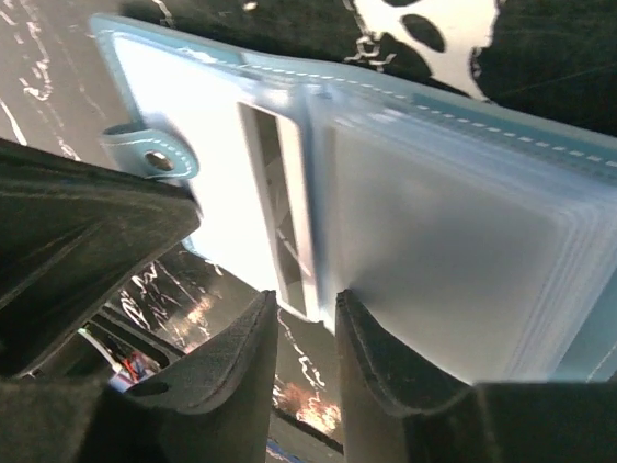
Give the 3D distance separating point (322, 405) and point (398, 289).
14.4 cm
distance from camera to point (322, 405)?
25.0 cm
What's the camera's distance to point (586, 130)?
8.4 cm
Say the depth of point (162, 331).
34.3 cm
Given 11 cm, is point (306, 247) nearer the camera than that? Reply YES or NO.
NO
